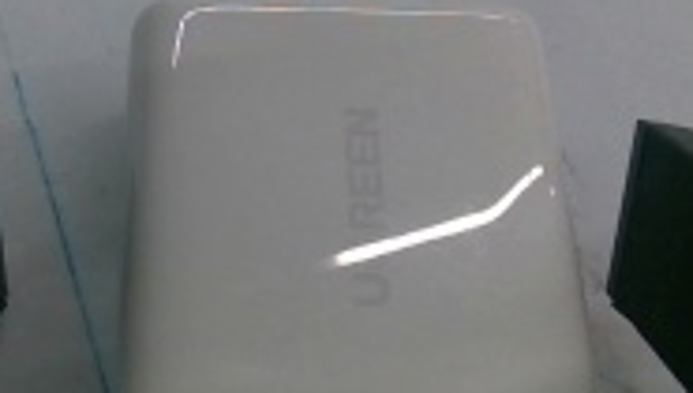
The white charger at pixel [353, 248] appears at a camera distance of 0.08 m.
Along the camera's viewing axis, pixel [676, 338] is 0.09 m out.
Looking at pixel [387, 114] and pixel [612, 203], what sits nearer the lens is pixel [387, 114].
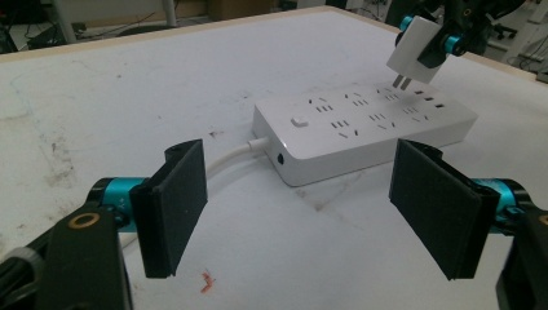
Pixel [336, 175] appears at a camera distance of 0.23 m.
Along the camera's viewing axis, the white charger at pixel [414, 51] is 0.25 m out.
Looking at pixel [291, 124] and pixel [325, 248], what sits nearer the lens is pixel [325, 248].
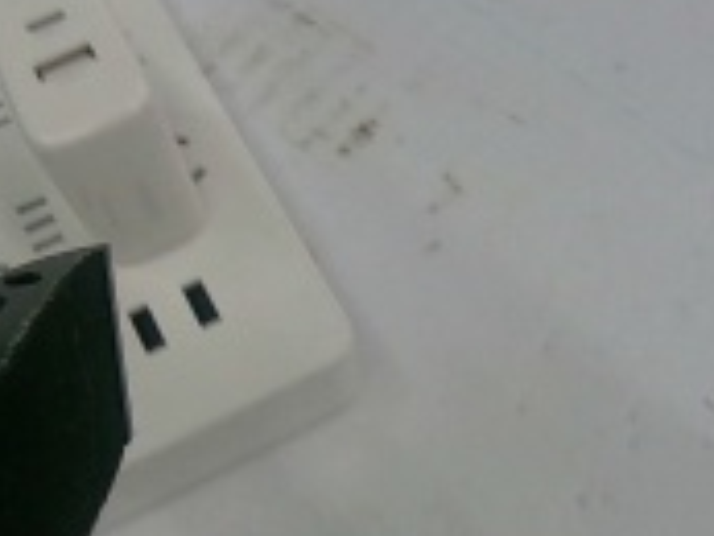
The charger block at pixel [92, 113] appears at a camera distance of 0.18 m.
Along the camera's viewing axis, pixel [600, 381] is 0.23 m out.
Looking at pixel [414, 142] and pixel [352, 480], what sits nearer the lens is pixel [352, 480].
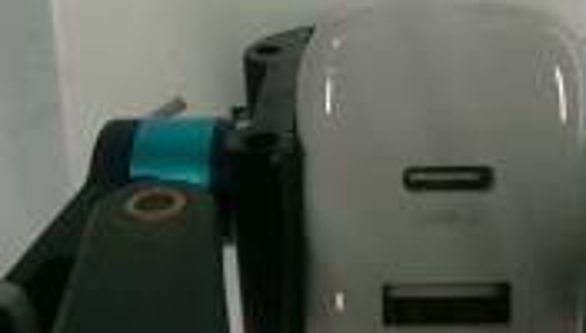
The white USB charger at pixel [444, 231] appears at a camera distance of 0.08 m.
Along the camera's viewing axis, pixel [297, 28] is 0.11 m out.
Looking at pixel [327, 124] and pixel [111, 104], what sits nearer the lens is pixel [327, 124].
